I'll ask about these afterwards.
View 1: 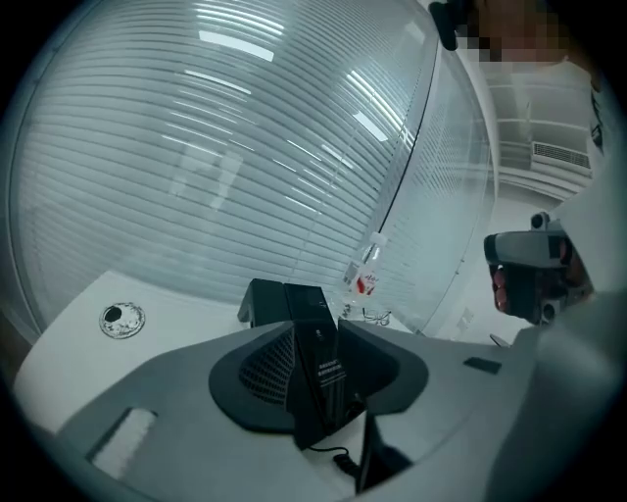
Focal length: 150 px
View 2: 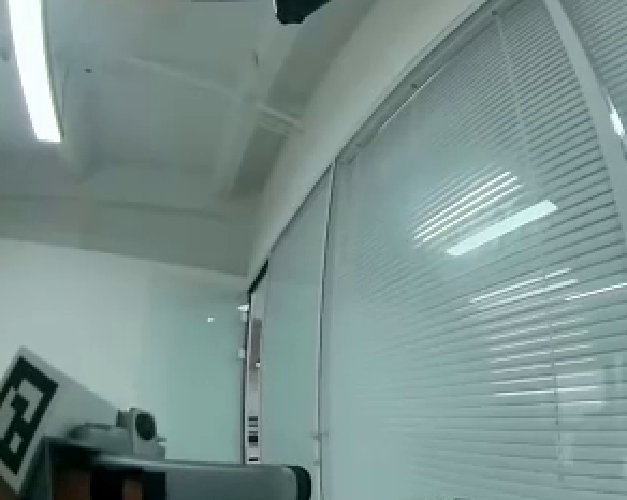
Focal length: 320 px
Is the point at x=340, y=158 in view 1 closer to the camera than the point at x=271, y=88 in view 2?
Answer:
Yes
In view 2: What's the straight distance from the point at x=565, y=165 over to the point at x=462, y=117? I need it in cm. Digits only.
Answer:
37.5
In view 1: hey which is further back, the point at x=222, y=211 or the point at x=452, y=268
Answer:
point at x=452, y=268
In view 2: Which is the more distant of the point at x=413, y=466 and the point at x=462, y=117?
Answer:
point at x=462, y=117
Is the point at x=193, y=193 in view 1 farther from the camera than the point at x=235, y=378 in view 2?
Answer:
No
